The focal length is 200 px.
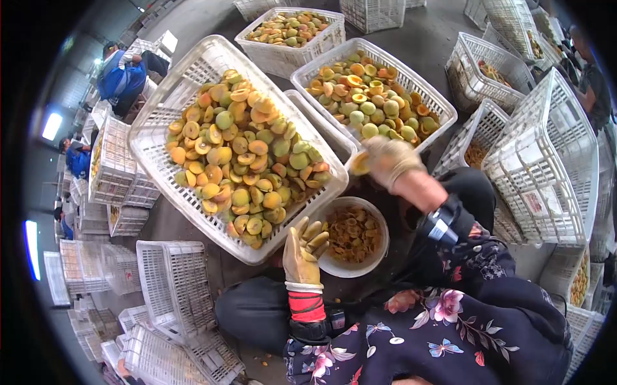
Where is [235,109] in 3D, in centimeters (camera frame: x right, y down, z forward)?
(-23.8, -23.3, 43.6)

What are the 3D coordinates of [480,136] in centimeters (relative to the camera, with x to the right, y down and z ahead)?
(70.5, -28.6, 67.0)

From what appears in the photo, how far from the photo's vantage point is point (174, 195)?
0.380 m

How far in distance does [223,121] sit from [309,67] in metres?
0.413

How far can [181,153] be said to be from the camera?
0.426 metres

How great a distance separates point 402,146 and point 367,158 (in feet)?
0.231

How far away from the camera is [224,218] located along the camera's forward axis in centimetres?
49.2

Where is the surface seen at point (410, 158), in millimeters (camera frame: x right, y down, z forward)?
(137, -68, 302)

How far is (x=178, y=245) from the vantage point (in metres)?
0.737

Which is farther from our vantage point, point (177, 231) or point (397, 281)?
point (177, 231)

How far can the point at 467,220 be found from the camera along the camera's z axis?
0.264 metres

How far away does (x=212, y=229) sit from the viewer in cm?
43.6

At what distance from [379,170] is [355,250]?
0.444 metres

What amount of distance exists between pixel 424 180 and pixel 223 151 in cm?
47.1

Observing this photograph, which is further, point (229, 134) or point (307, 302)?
point (229, 134)

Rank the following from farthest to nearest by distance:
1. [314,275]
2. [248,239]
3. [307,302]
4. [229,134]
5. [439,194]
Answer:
1. [248,239]
2. [229,134]
3. [314,275]
4. [307,302]
5. [439,194]

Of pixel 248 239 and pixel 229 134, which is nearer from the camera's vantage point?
pixel 229 134

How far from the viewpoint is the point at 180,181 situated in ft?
1.376

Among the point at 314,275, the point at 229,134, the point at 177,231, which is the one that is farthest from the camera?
the point at 177,231

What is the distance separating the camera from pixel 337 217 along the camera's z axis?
747 millimetres

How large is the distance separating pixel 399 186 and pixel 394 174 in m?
0.022

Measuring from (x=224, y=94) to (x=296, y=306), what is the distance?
548mm

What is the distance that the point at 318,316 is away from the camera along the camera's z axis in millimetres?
339
